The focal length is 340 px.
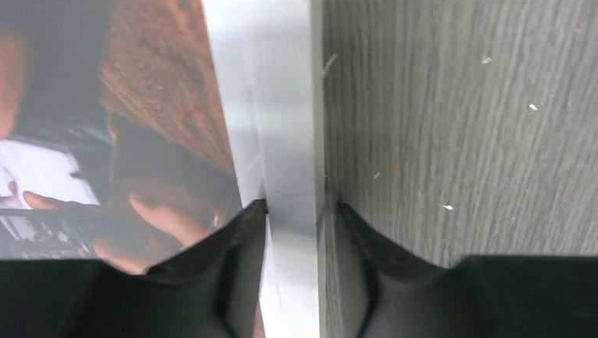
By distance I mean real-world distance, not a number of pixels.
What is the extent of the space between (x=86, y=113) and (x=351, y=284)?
0.13 m

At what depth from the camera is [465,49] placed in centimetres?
10.4

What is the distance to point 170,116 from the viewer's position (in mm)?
134

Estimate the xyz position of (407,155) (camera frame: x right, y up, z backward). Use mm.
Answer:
(42, 5, -128)

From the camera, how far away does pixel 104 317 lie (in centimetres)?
3.6

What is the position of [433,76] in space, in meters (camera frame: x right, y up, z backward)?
(0.045, 0.031, -0.110)

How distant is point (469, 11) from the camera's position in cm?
9.8

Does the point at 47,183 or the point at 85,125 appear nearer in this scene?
the point at 85,125

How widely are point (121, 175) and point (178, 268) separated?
106 mm

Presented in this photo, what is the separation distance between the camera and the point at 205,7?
105mm

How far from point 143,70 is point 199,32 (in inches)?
1.20

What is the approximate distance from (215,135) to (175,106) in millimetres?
19

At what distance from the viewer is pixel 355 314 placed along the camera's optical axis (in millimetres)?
85

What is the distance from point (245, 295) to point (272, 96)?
0.06 m

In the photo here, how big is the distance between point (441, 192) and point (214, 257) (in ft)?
0.31

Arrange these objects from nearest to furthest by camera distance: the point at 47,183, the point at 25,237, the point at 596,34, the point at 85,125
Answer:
the point at 596,34
the point at 85,125
the point at 47,183
the point at 25,237

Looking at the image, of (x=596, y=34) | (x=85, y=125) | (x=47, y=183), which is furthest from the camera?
(x=47, y=183)

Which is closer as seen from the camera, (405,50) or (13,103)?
(405,50)

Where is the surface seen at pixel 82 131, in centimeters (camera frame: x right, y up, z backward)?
(-9.7, 1.7, -15.1)

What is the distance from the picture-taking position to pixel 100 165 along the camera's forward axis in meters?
0.16

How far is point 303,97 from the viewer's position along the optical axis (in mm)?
108

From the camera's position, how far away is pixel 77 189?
17.4 cm

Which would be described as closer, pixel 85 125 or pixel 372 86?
pixel 372 86
